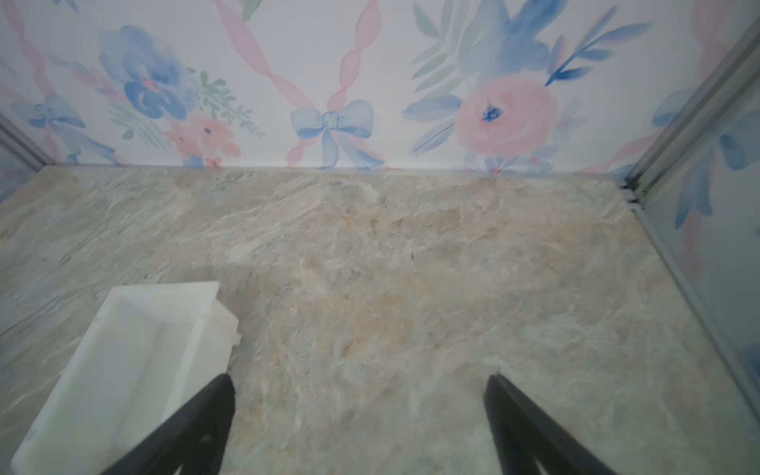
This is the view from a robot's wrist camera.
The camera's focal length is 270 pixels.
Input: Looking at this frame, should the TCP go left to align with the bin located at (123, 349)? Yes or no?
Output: Yes.
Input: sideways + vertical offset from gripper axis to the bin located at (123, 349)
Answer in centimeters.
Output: left: 26.5, down: 14.0
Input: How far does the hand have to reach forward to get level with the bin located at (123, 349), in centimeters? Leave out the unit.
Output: 14.0
